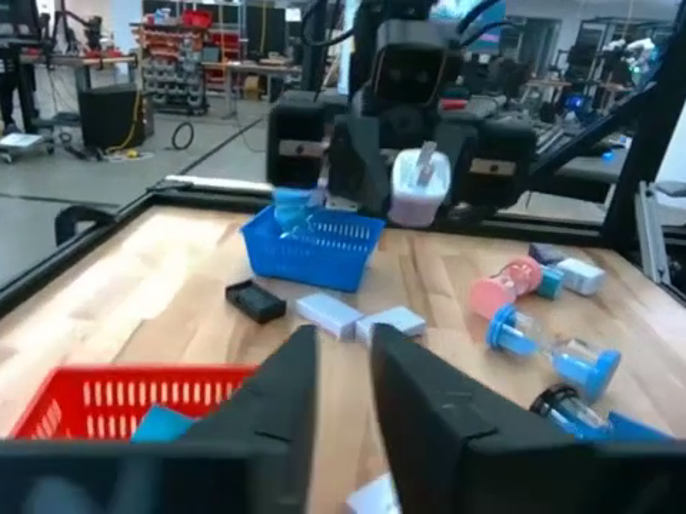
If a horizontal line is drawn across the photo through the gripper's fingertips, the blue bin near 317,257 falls above it.
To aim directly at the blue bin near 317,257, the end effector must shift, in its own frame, down.
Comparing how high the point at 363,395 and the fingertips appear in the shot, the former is lower.
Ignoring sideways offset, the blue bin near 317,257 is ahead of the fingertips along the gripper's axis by 38.8 cm.
